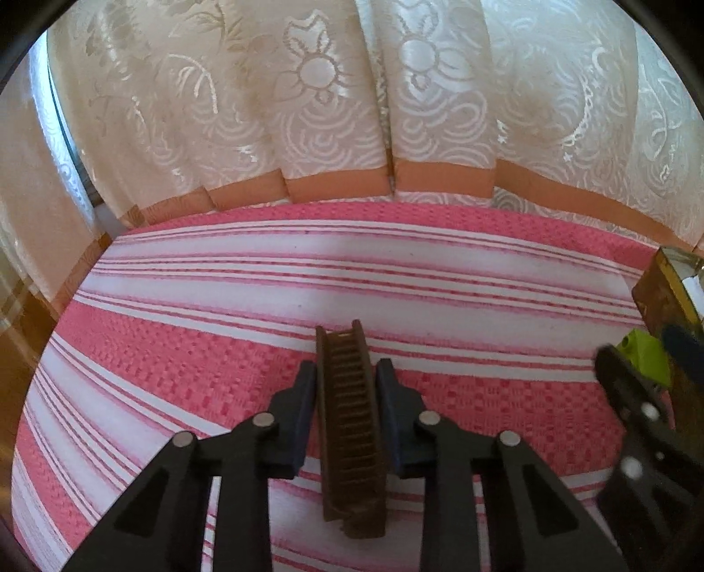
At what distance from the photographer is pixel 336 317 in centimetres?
15.4

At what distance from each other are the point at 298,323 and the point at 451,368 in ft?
0.290

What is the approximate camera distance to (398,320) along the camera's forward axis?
147 mm

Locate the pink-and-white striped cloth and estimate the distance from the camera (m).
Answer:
(352, 273), 0.174 m

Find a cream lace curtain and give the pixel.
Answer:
(352, 110)

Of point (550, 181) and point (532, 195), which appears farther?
point (532, 195)

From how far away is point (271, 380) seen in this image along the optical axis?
0.133 meters

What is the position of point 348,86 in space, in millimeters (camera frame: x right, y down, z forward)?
(3, -151, 145)

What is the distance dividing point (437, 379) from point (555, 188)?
8.42 inches

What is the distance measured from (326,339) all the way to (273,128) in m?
0.174

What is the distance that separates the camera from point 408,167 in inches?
7.70

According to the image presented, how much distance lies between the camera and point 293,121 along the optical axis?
0.174 metres

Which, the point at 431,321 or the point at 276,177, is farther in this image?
the point at 276,177

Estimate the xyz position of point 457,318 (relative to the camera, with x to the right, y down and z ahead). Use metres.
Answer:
(0.064, 0.010, 0.143)

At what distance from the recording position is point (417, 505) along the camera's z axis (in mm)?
86

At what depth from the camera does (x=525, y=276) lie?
155 millimetres

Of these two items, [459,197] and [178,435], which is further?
[459,197]

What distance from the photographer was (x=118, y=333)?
167 mm

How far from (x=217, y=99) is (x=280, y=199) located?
11.8 cm
